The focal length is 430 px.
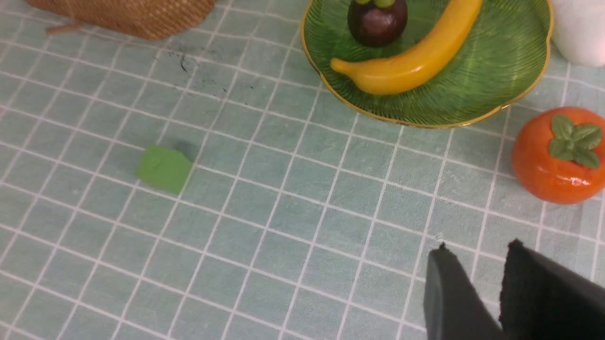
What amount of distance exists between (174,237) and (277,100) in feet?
0.581

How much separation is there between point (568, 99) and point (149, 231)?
0.438 meters

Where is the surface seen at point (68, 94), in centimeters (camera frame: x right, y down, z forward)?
(-27.7, -9.5, 49.1)

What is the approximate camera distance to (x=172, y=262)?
409mm

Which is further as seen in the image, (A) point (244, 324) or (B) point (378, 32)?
(B) point (378, 32)

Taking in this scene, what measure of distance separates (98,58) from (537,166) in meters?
0.481

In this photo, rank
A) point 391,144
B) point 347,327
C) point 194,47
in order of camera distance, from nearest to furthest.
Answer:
point 347,327 < point 391,144 < point 194,47

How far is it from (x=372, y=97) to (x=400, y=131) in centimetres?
4.7

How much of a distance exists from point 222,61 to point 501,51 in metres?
0.304

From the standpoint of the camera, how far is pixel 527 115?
432mm

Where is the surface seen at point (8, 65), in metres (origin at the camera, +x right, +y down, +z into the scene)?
(-0.364, -0.135, 0.515)

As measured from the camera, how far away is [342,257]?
397 mm

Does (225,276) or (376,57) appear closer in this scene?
(225,276)

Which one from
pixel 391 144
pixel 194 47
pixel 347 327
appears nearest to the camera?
pixel 347 327

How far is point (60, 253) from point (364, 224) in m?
0.299

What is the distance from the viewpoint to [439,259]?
0.339ft

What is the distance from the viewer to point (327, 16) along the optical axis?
1.570 ft

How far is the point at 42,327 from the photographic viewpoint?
399 millimetres

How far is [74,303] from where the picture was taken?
0.404m

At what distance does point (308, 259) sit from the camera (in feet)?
1.309

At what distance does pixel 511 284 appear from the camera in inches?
4.01

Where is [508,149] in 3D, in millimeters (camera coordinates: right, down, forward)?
(192, -27, 420)

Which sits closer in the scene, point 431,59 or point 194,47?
point 431,59
